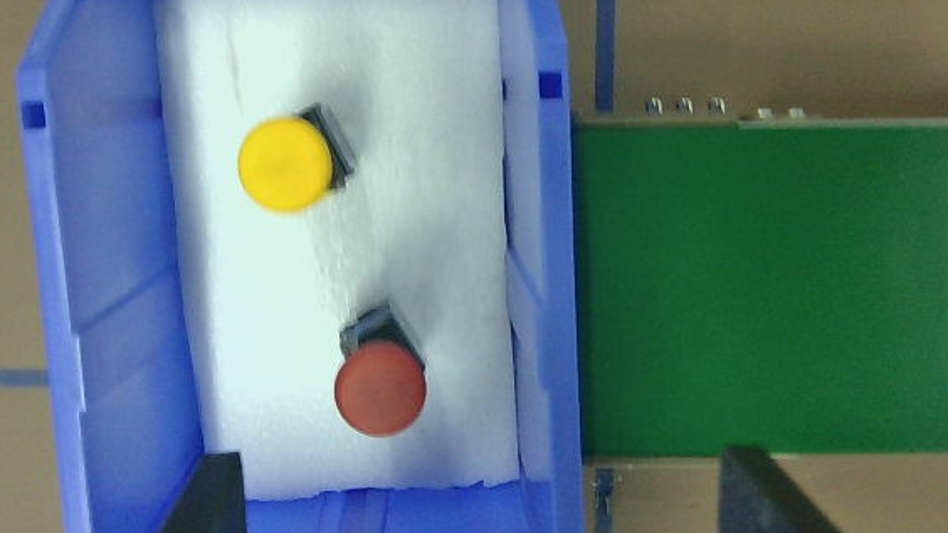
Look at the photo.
**How wide do my fingers need to spread to hold the yellow button?**
3.9 cm

**For this image, determine the depth of the yellow button.**
It's about 32.8 cm away.

